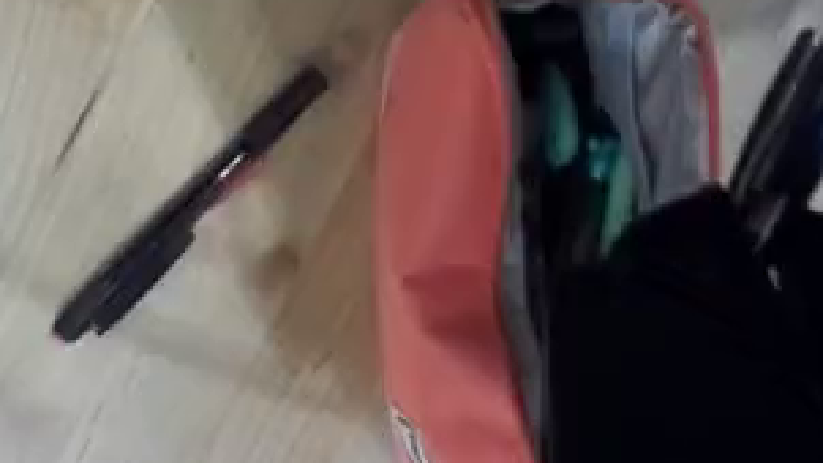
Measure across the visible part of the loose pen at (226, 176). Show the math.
Actual size ~ 12.9 cm
Edges: (63, 339), (329, 74)
Size in pixels = sqrt((329 - 63)**2 + (339 - 74)**2) = 375 px
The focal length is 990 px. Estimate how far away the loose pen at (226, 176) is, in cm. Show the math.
Depth = focal length * actual size / size in pixels = 990 * 12.9 / 375 = 34.1 cm
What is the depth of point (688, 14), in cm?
31.7
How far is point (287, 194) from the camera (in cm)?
36.4
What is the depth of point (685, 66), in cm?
31.9
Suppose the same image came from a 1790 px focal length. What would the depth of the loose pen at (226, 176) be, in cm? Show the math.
Depth = focal length * actual size / size in pixels = 1790 * 12.9 / 375 = 61.6 cm
